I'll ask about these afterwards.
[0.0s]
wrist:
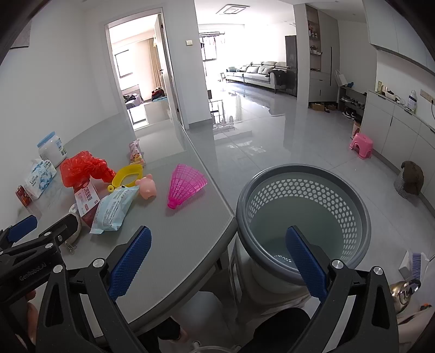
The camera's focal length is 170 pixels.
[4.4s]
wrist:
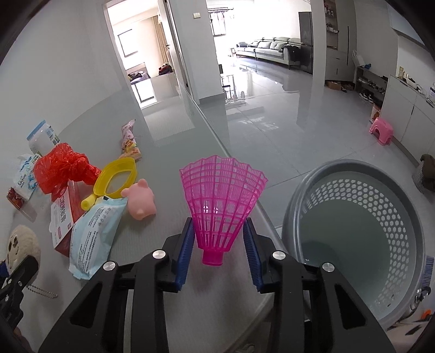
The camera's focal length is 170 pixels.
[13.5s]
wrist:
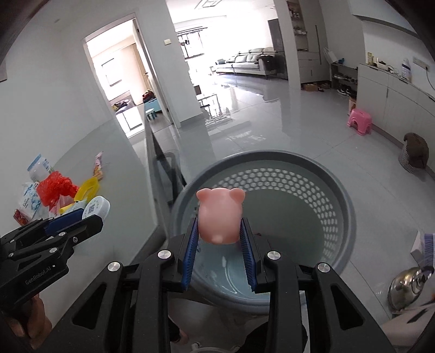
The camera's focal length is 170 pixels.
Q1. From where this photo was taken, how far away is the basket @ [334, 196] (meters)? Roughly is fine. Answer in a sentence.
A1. It's roughly 0.2 metres from the lens.

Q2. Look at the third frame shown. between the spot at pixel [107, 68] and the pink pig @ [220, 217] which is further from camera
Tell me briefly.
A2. the spot at pixel [107, 68]

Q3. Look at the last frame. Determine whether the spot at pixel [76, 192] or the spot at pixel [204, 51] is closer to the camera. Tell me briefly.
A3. the spot at pixel [76, 192]

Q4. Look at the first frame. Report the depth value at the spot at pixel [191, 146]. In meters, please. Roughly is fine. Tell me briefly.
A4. Roughly 0.4 metres.

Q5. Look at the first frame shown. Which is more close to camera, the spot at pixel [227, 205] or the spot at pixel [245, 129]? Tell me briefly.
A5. The spot at pixel [227, 205], by the look of it.

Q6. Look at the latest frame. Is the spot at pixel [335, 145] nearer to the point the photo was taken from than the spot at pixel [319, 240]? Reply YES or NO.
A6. NO

